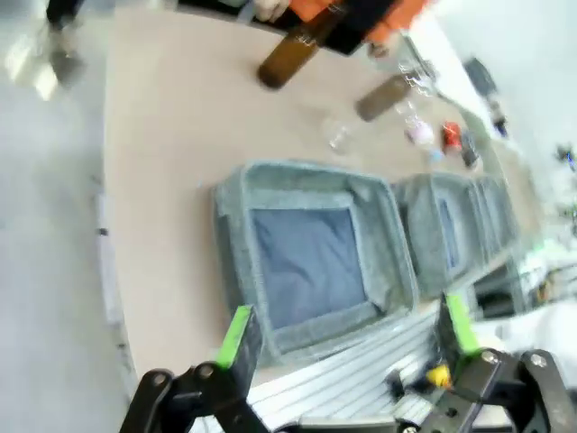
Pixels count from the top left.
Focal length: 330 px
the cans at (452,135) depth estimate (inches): 34.2
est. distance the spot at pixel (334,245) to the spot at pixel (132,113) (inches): 13.6
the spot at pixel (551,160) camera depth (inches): 96.8
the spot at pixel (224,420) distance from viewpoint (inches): 2.9
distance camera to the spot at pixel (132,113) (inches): 14.5
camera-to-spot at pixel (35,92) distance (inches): 37.9
